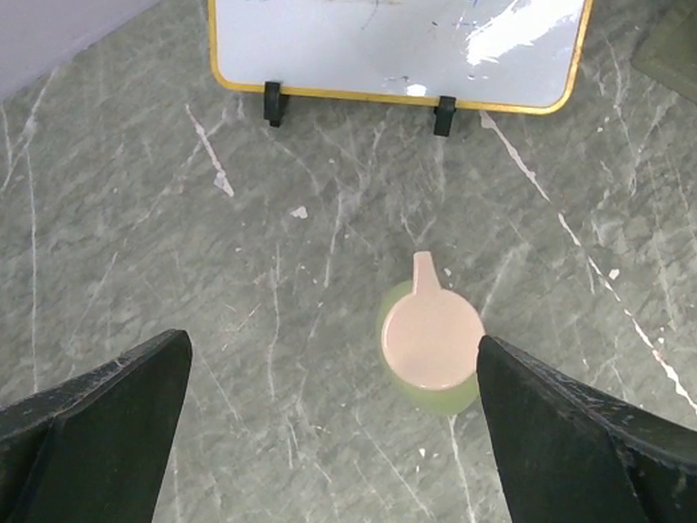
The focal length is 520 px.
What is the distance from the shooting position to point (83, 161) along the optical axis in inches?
19.45

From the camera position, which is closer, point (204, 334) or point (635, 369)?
point (635, 369)

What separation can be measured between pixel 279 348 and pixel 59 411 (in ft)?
1.15

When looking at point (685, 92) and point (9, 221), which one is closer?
point (685, 92)

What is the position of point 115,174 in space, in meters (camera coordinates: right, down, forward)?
(-0.220, -0.081, 0.487)

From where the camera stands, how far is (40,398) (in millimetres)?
92

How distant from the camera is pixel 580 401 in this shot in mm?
96

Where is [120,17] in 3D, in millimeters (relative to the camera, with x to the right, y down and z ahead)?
(-227, -242, 517)

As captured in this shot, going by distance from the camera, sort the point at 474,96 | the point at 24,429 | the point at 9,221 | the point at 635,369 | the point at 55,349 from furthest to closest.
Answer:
the point at 9,221
the point at 55,349
the point at 474,96
the point at 635,369
the point at 24,429

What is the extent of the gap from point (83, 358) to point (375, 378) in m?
0.26

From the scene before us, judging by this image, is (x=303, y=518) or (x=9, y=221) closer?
(x=303, y=518)

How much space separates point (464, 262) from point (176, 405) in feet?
1.07

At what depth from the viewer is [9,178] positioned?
501mm

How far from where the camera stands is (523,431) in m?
0.11

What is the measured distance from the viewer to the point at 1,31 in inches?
18.37

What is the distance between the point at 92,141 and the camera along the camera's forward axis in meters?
0.50

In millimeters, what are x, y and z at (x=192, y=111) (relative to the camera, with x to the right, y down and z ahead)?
(-147, -141, 490)

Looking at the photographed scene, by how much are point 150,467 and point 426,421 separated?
0.32 m

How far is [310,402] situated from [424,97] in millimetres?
267

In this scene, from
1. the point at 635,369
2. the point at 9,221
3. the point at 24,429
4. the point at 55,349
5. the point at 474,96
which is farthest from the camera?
the point at 9,221

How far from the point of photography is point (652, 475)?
67 millimetres

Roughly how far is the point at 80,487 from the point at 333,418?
0.34m

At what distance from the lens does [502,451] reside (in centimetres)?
12.6
